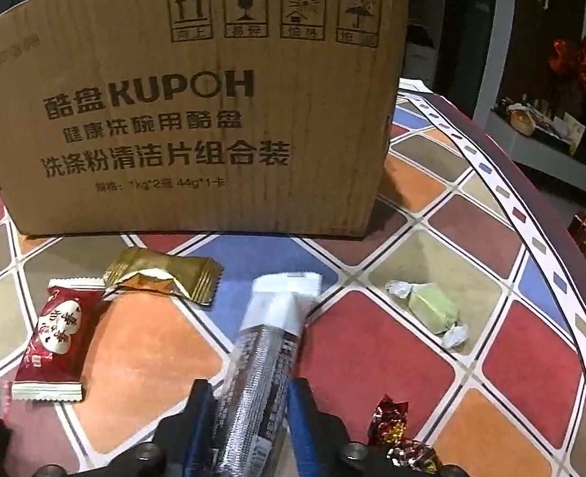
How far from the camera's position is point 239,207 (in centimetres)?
17.4

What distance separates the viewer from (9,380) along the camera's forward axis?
0.346ft

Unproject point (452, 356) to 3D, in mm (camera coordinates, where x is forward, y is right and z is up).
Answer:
(138, 78, -52)

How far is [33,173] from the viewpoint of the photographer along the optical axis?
0.145m

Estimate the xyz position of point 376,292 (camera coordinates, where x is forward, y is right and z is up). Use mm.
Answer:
(164, 43, -26)

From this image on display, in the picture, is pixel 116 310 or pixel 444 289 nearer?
pixel 116 310

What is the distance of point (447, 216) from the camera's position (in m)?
0.223

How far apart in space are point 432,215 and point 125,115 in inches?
7.79

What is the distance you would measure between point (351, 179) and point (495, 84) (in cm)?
254.5

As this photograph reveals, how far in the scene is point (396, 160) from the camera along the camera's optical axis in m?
0.279

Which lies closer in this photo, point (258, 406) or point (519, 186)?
point (258, 406)

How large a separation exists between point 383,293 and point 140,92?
14.9cm

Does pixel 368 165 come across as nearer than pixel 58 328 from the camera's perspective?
No

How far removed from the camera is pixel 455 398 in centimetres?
12.2

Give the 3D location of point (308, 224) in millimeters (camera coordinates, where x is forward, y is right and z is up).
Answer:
(182, 8, 7)

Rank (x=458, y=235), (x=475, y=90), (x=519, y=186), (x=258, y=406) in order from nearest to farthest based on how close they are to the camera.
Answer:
(x=258, y=406) < (x=458, y=235) < (x=519, y=186) < (x=475, y=90)

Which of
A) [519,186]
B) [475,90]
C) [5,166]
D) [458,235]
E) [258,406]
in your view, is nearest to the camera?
[258,406]

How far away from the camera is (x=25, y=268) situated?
16.0 centimetres

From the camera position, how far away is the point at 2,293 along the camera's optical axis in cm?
14.4

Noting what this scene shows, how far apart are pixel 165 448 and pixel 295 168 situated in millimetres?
129

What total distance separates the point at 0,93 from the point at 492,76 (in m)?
2.706

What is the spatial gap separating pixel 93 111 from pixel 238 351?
12.7 cm

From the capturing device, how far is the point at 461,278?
17.7 centimetres
